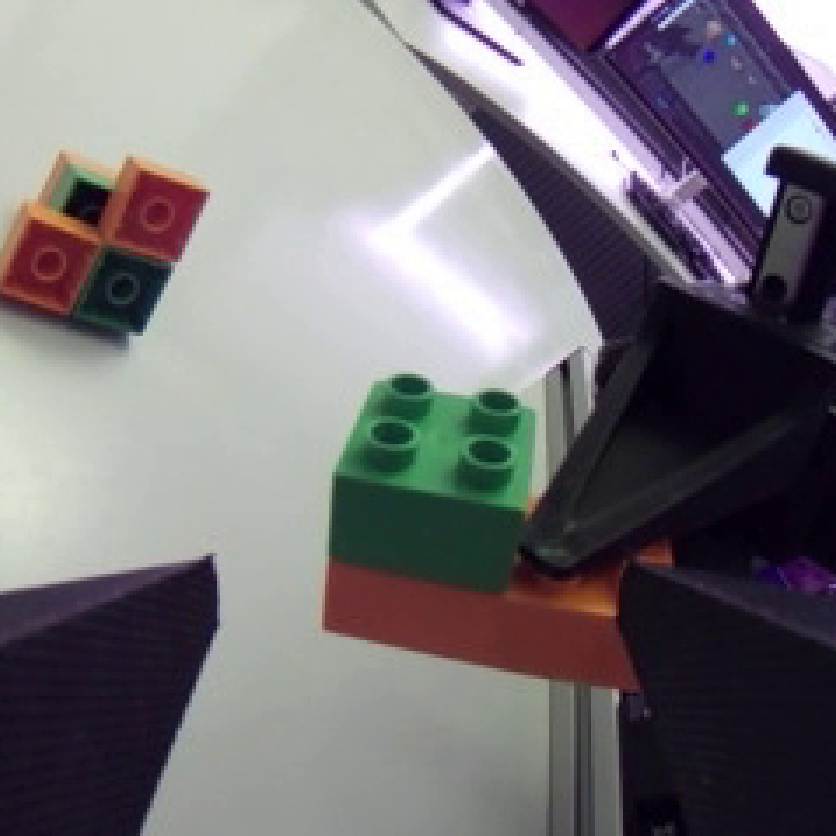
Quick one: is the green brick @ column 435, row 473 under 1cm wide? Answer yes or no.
no
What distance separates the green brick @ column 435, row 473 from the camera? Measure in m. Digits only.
0.127
